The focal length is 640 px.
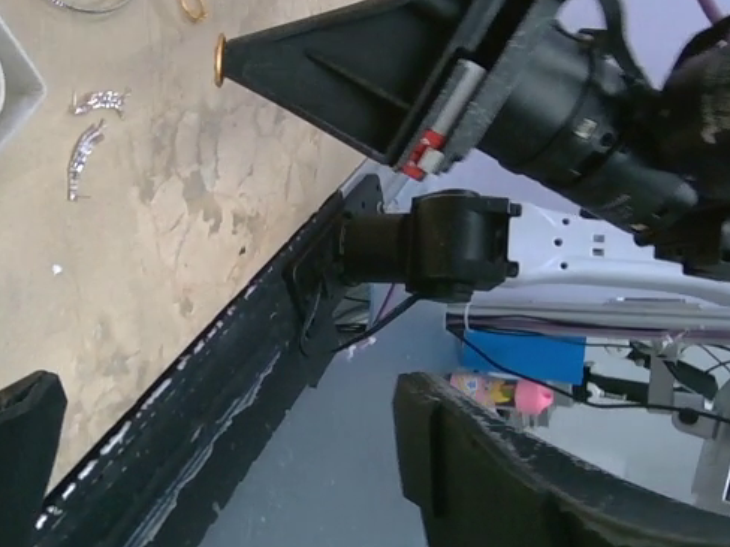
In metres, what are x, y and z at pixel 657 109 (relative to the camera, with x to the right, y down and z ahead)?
(0.111, -0.063, 0.265)

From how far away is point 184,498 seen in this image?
0.396 meters

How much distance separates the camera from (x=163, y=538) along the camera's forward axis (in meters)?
0.378

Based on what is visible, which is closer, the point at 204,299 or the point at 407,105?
the point at 407,105

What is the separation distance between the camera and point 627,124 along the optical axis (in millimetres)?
277

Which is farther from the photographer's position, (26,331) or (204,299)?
(204,299)

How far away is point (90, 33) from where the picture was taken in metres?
0.321

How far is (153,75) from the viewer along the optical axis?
1.205 ft

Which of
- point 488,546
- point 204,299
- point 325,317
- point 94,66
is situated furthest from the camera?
point 325,317

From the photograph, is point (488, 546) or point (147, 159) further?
point (147, 159)

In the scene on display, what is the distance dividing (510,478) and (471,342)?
0.871 meters

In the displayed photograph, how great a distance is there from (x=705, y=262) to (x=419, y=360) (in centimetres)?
52.7

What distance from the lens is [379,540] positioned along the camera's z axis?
71.8cm

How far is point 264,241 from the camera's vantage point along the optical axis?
48.9cm

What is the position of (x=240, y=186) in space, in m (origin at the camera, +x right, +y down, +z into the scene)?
(-0.091, -0.063, 0.457)

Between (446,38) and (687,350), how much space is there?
0.794 metres

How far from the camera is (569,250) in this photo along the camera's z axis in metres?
0.511

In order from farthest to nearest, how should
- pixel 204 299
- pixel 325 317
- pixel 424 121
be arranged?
pixel 325 317 → pixel 204 299 → pixel 424 121

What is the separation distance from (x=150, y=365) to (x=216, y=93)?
0.187 meters

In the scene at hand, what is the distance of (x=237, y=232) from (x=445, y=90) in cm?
24.2

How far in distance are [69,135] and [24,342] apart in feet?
0.353

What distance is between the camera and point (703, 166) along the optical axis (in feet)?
0.840

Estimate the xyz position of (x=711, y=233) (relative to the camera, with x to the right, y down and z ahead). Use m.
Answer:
(0.151, -0.017, 0.308)
